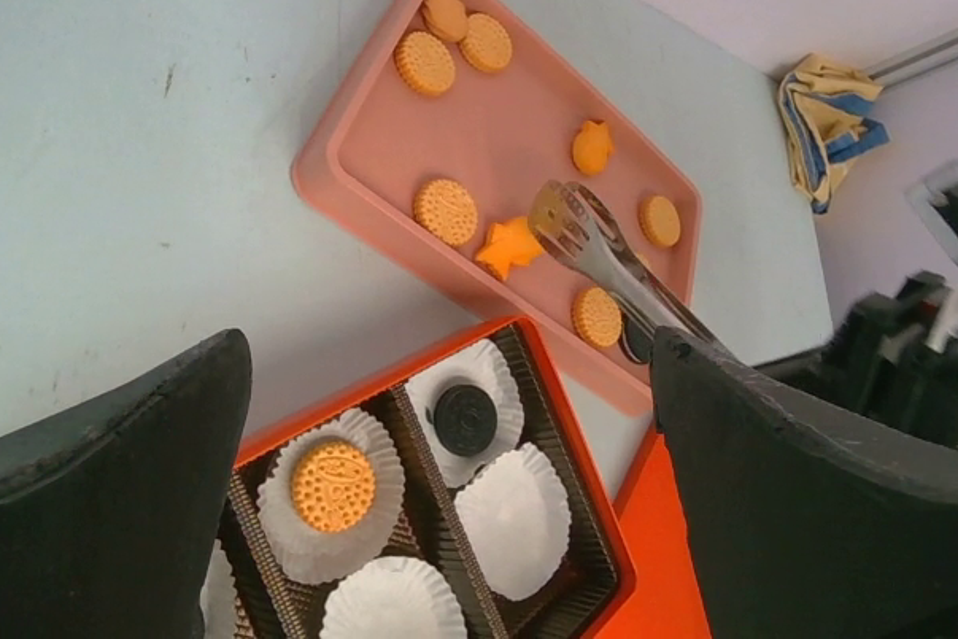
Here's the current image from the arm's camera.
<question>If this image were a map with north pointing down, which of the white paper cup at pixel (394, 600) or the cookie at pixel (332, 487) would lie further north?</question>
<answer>The white paper cup</answer>
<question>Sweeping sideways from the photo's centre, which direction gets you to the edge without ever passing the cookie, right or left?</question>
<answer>Right</answer>
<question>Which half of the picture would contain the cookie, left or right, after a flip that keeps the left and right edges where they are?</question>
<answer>Left</answer>
